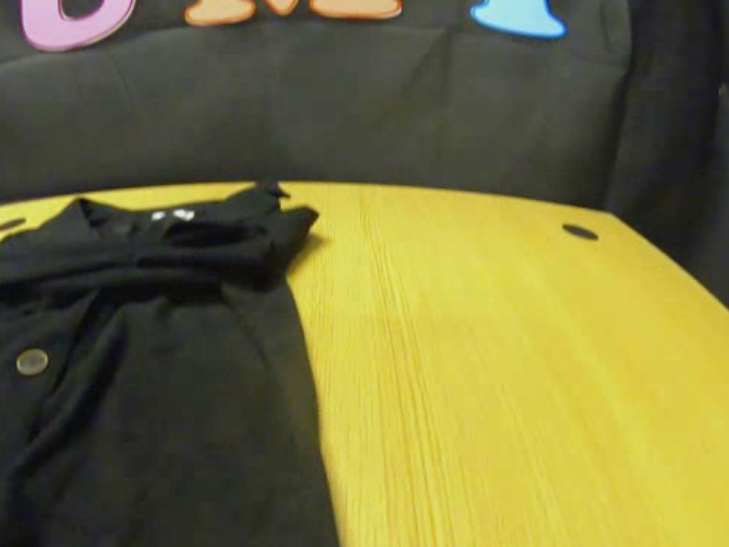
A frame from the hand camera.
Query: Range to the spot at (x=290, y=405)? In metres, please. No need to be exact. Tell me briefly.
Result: The distance between the lens and the spot at (x=290, y=405) is 0.24 m.
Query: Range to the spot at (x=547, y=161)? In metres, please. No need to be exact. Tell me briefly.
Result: The distance between the lens and the spot at (x=547, y=161) is 0.80 m.
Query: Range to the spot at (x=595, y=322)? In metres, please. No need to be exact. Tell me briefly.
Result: The distance between the lens and the spot at (x=595, y=322) is 0.40 m.
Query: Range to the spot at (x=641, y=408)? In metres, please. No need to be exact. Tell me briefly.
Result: The distance between the lens and the spot at (x=641, y=408) is 0.28 m.
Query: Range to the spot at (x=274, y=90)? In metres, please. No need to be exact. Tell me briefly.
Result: The distance between the lens and the spot at (x=274, y=90) is 0.77 m.
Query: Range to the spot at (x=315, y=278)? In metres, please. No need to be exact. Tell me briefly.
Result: The distance between the lens and the spot at (x=315, y=278) is 0.40 m.
